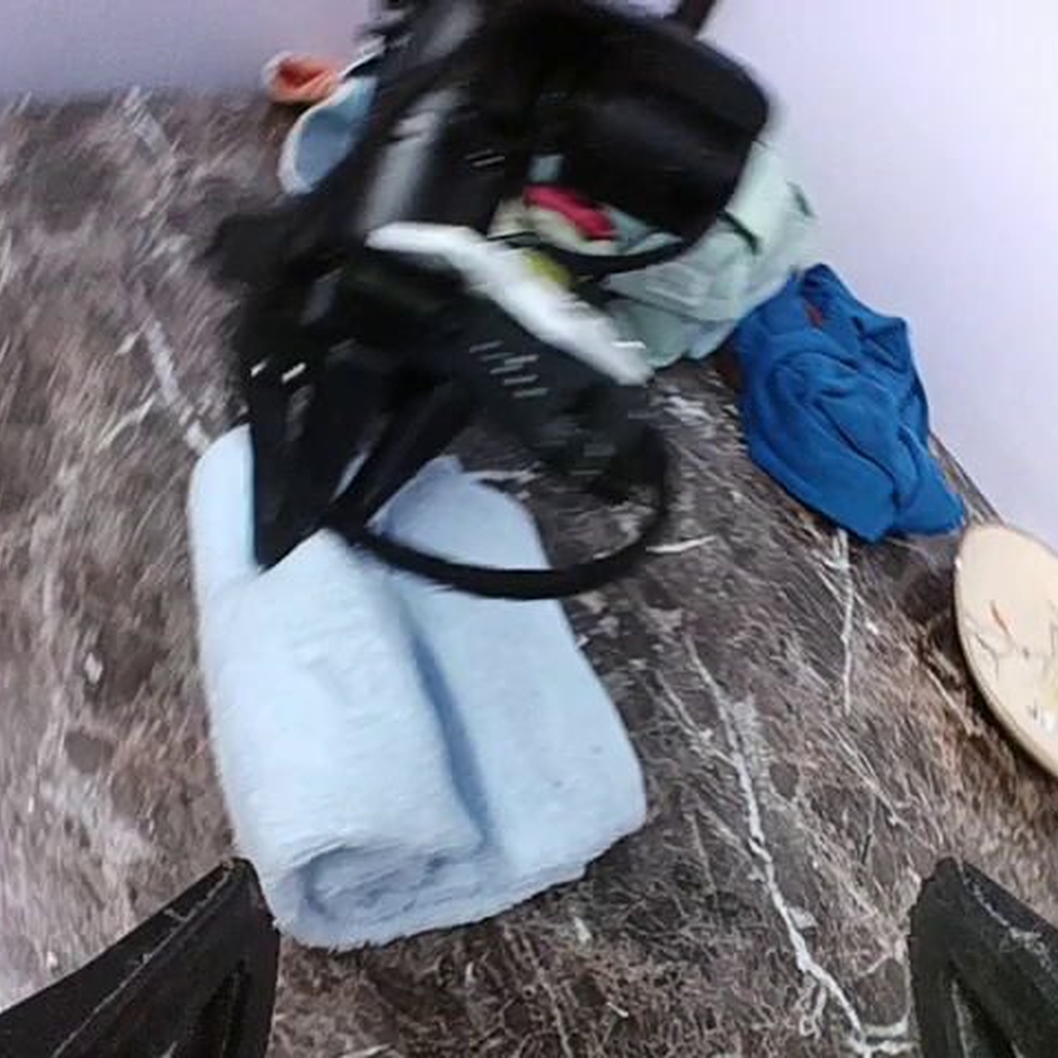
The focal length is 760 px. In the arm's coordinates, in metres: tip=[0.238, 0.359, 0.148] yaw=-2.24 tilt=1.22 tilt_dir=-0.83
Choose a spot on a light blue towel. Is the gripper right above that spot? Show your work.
Light blue towel: at (422, 748)
Going straight down, the gripper lands at: (403, 1000)
Error right in the image ≈ -0.015 m (as if seen from straight overhead; perspective puts the point's pixel right of the landing spot)
Error up in the image ≈ 0.052 m
Image right, in the arm's axes = (cos(yaw), sin(yaw)) = (cos(-2.24), sin(-2.24)) = (-0.620, -0.784)
Image up, in the arm's axes = (-sin(yaw), cos(yaw)) = (0.784, -0.620)
Move = error right · image right + error up · image up = -0.015 · (-0.620, -0.784) + 0.052 · (0.784, -0.620) = (0.050, -0.020) m
Goal = tip + move = (0.238, 0.359) + (0.050, -0.020) = (0.288, 0.339) m
Distance to move = √(0.050² + (-0.020)²) = 0.054 m
Lined up (within 0.02 m)? 0.054 ≥ 0.02, so no
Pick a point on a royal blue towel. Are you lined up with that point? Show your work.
Royal blue towel: at (834, 395)
Going straight down, the gripper lands at: (403, 1000)
Error right in the image ≈ 0.199 m
Error up in the image ≈ 0.331 m
Image right, in the arm's axes = (cos(yaw), sin(yaw)) = (cos(-2.24), sin(-2.24)) = (-0.620, -0.784)
Image up, in the arm's axes = (-sin(yaw), cos(yaw)) = (0.784, -0.620)
Move = error right · image right + error up · image up = 0.199 · (-0.620, -0.784) + 0.331 · (0.784, -0.620) = (0.136, -0.361) m
Goal = tip + move = (0.238, 0.359) + (0.136, -0.361) = (0.374, -0.002) m
Distance to move = √(0.136² + (-0.361)²) = 0.386 m
Lined up (within 0.02 m)? 0.386 ≥ 0.02, so no
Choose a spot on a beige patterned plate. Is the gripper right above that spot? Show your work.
Beige patterned plate: at (1048, 655)
Going straight down, the gripper lands at: (403, 1000)
Error right in the image ≈ 0.364 m
Error up in the image ≈ 0.196 m
Image right, in the arm's axes = (cos(yaw), sin(yaw)) = (cos(-2.24), sin(-2.24)) = (-0.620, -0.784)
Image up, in the arm's axes = (-sin(yaw), cos(yaw)) = (0.784, -0.620)
Move = error right · image right + error up · image up = 0.364 · (-0.620, -0.784) + 0.196 · (0.784, -0.620) = (-0.072, -0.407) m
Goal = tip + move = (0.238, 0.359) + (-0.072, -0.407) = (0.166, -0.048) m
Distance to move = √((-0.072)² + (-0.407)²) = 0.413 m
Lined up (within 0.02 m)? 0.413 ≥ 0.02, so no
